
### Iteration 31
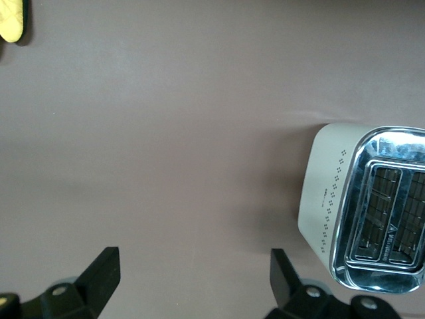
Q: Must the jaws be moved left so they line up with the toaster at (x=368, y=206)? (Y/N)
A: N

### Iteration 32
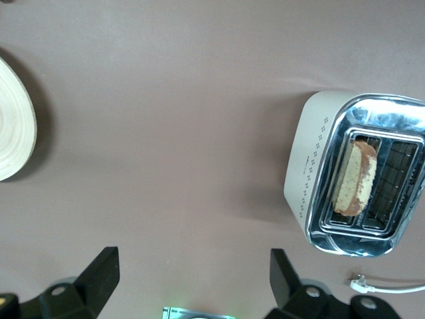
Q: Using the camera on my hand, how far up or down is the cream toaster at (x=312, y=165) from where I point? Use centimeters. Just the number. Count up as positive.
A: +2.4
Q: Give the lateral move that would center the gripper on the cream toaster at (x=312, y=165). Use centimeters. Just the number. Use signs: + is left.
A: -16.6
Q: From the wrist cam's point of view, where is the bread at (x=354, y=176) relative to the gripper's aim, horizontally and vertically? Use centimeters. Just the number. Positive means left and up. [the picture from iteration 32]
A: -20.7, +1.5
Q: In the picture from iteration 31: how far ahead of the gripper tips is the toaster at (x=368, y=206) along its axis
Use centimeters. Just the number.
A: 21.4
